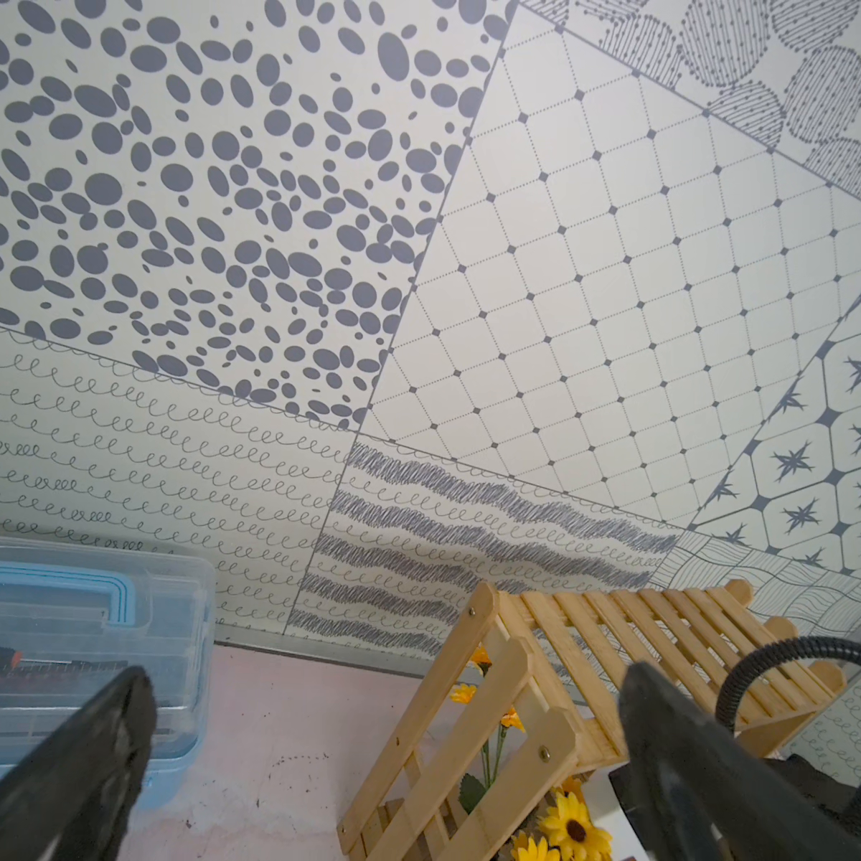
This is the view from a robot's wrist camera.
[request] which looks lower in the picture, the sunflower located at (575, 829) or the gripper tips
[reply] The sunflower located at (575, 829).
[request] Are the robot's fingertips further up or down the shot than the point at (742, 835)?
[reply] Up.
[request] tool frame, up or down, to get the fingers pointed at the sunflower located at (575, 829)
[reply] Down.
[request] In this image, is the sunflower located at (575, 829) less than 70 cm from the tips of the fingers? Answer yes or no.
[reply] Yes.
